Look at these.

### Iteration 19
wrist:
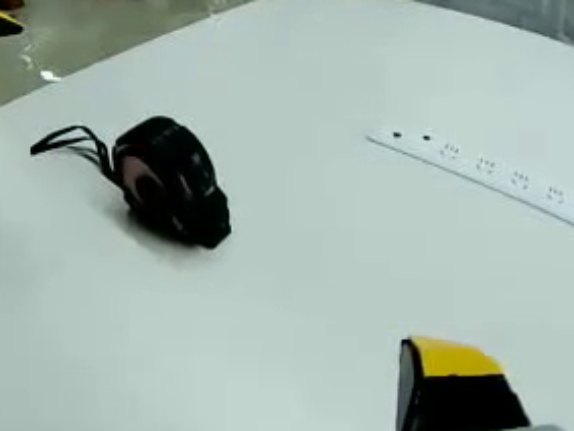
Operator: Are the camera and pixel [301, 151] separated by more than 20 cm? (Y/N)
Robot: Y

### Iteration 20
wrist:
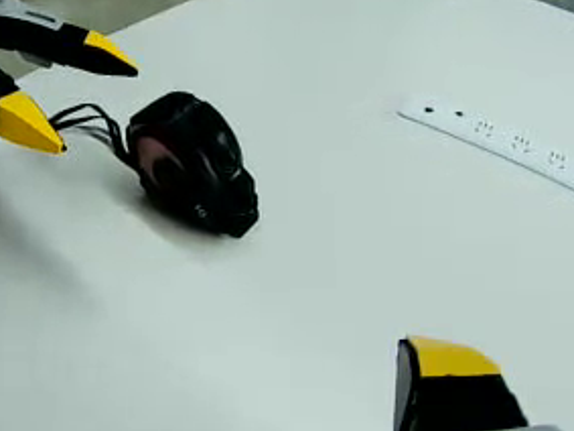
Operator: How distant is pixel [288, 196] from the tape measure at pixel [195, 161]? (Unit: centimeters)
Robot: roughly 9.3 cm

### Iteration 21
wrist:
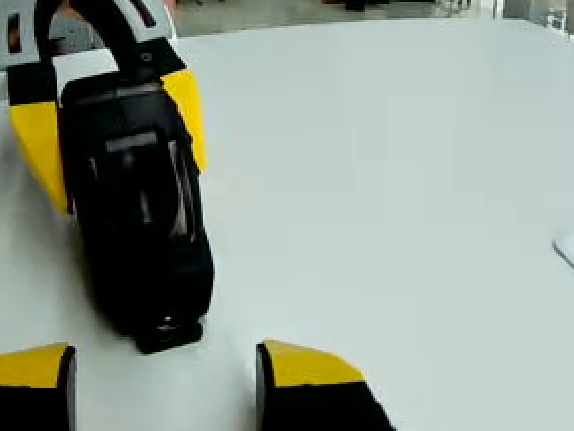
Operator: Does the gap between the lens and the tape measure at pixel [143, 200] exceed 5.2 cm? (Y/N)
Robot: Y
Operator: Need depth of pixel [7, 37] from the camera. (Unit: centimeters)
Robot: roughly 15.1 cm
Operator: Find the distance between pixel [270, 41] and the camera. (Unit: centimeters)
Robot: roughly 47.4 cm
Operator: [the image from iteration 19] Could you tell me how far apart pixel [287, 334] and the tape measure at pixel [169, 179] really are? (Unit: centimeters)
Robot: roughly 13.4 cm

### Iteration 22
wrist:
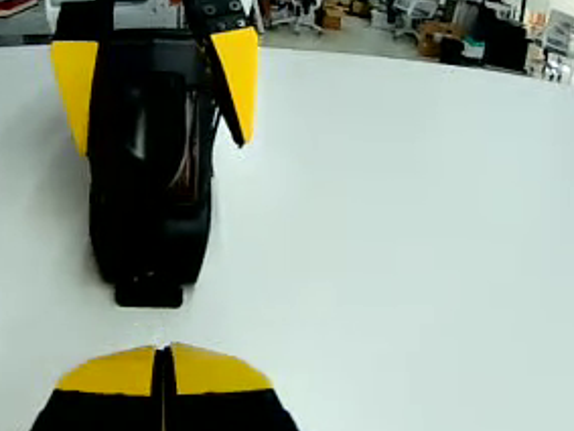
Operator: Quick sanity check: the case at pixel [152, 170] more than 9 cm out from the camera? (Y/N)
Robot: Y
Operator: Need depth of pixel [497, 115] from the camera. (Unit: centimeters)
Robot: roughly 42.2 cm
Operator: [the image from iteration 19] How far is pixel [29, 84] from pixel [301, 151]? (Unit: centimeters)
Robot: roughly 260.5 cm
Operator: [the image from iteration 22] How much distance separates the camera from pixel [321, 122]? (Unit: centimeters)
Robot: roughly 33.2 cm
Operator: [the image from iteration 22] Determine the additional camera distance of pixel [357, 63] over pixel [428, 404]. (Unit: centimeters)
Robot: roughly 37.6 cm
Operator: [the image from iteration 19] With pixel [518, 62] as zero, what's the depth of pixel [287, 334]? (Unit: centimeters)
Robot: roughly -35.9 cm
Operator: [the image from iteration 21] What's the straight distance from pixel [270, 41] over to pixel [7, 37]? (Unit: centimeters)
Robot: roughly 36.2 cm
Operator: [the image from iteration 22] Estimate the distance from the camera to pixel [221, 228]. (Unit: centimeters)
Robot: roughly 20.1 cm
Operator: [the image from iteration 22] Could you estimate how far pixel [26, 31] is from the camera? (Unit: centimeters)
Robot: roughly 81.4 cm
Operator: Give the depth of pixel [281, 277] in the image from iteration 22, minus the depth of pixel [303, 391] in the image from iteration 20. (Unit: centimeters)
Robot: -4.4 cm
